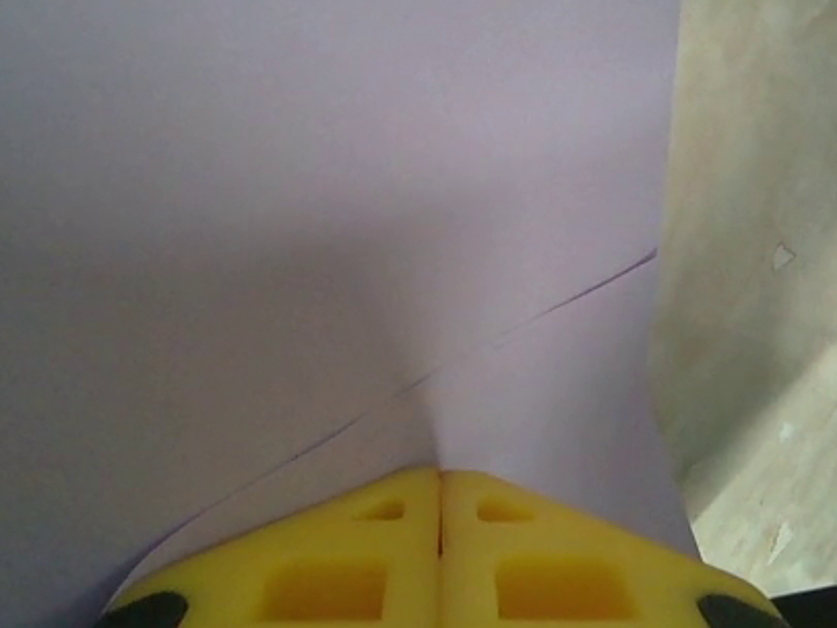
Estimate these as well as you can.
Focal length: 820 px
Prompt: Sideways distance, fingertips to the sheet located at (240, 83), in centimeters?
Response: Roughly 1.6 centimeters left.

